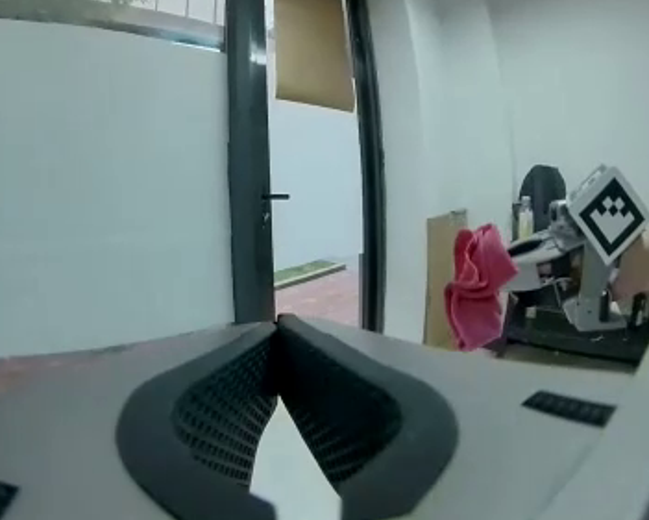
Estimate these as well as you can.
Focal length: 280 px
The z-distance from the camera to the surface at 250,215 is 1083 mm.
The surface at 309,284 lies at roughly 1437 mm from the camera.
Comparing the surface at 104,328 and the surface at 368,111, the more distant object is the surface at 368,111.
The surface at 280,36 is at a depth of 1039 mm.
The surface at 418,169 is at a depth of 1477 mm.
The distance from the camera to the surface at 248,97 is 968 mm.
